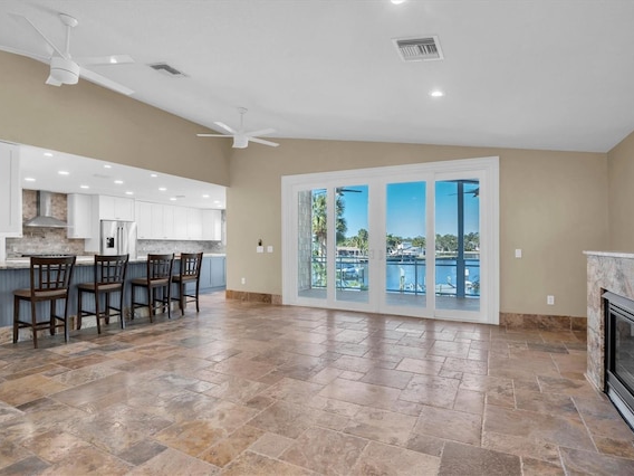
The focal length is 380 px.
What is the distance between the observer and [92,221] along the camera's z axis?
8.91 m

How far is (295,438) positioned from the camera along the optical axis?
2.22 meters

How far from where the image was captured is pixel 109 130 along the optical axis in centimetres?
540

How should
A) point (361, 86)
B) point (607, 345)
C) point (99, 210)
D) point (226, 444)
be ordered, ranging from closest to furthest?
1. point (226, 444)
2. point (607, 345)
3. point (361, 86)
4. point (99, 210)

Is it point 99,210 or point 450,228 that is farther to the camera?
point 99,210

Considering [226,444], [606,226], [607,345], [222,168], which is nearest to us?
[226,444]

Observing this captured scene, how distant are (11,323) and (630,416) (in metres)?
5.91

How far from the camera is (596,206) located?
15.5ft

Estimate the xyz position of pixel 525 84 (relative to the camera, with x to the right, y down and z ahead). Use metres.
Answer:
(1.77, -1.31, 3.15)

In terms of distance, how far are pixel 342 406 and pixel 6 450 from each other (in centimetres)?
196

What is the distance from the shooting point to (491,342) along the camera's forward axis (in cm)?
428

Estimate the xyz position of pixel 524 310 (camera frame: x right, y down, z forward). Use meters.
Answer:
(2.84, 0.99, 5.08)

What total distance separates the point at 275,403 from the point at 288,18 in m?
2.81

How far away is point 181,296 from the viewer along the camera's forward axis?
6.08 m

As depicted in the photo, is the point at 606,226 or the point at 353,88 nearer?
the point at 353,88

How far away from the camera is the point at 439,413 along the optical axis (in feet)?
8.25

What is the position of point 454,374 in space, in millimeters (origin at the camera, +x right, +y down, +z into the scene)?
(1205, 1193, 3250)

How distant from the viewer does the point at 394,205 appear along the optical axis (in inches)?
235

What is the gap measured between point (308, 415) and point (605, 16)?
9.94 feet

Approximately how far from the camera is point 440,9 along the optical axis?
234 centimetres

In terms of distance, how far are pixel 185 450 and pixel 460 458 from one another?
1496 mm

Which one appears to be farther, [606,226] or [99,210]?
[99,210]

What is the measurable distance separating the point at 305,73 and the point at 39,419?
3.47 meters
